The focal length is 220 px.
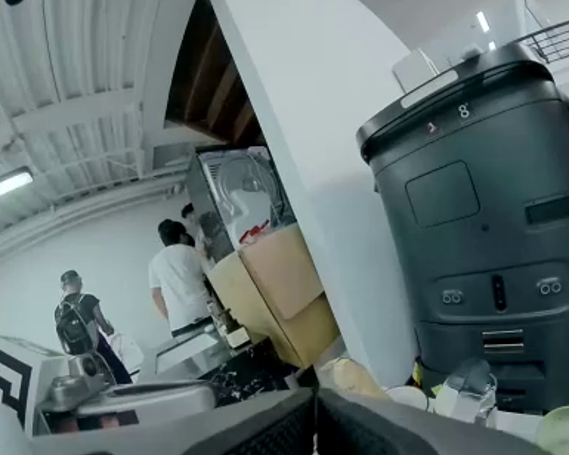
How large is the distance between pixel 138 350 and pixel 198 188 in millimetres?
2167

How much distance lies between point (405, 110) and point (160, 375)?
3.634 ft

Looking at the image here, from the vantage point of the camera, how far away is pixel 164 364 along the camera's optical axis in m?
0.858

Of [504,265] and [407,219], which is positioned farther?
[407,219]

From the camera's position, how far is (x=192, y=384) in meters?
0.144

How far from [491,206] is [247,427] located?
544mm

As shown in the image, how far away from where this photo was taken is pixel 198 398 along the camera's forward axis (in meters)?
0.133

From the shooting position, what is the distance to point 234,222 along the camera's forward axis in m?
1.500

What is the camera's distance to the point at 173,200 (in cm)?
314.9

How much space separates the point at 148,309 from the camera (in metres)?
2.531

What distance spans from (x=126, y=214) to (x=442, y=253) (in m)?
3.419

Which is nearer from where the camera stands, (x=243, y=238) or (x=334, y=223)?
(x=334, y=223)

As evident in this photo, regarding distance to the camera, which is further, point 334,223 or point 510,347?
point 334,223

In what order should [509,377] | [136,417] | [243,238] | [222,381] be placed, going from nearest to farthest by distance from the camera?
[136,417]
[509,377]
[222,381]
[243,238]

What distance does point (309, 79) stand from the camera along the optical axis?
0.880m

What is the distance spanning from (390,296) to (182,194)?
320.6 cm

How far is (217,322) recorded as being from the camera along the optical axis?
1041 millimetres

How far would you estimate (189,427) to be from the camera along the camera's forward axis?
5.0cm

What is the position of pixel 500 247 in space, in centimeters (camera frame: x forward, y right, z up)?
(34.5, 45.0, -1.8)

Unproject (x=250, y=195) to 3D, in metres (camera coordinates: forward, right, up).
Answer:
(1.617, -0.241, 0.227)

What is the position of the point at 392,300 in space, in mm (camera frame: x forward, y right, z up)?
(750, 409, -268)

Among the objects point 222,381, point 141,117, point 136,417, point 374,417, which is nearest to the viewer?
point 374,417

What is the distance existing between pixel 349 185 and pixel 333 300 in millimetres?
418
